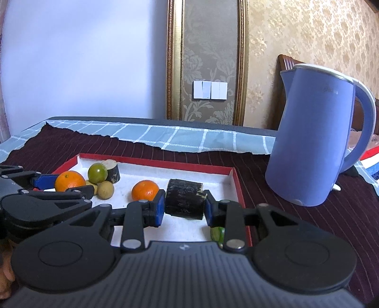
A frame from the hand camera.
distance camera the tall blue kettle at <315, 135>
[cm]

21

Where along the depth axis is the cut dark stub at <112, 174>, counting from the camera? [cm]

29

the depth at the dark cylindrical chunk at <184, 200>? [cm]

12

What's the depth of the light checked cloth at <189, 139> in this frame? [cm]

49

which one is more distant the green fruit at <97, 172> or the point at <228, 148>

point at <228, 148>

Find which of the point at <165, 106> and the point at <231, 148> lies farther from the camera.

point at <165, 106>

